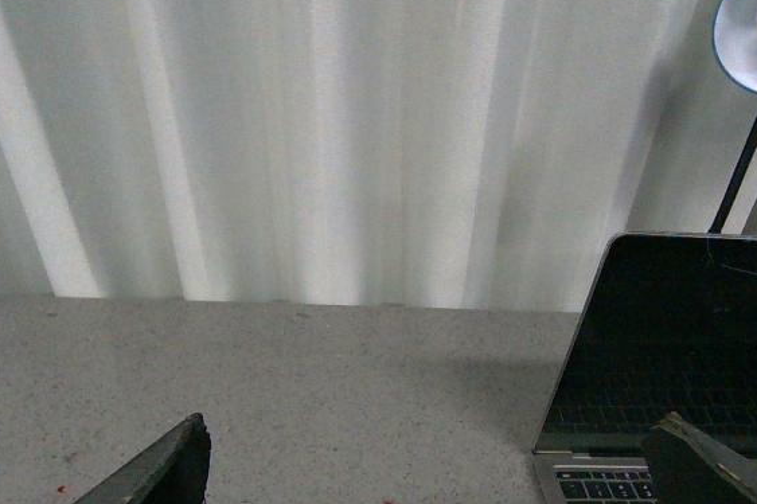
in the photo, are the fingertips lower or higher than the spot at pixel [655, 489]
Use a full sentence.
In the photo, the fingertips appear higher than the spot at pixel [655, 489].
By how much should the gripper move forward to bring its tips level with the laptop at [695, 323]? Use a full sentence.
Along where the gripper points, the separation between its tips and the laptop at [695, 323] is 215 mm.
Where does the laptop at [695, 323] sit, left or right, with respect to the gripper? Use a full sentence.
Relative to my fingers, the laptop at [695, 323] is on my right.
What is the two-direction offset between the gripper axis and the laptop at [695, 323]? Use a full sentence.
To line the gripper up with the laptop at [695, 323] in its own frame, it should move 192 mm to the right and 101 mm down.
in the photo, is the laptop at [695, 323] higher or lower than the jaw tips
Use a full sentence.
In the photo, the laptop at [695, 323] appears higher than the jaw tips.
